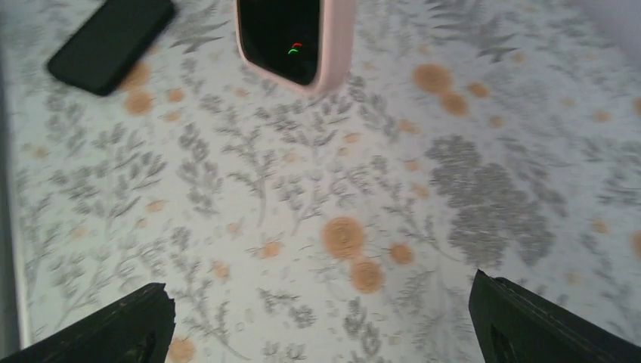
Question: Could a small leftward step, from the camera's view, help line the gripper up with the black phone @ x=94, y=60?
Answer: yes

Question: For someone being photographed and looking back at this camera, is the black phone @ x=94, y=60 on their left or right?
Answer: right

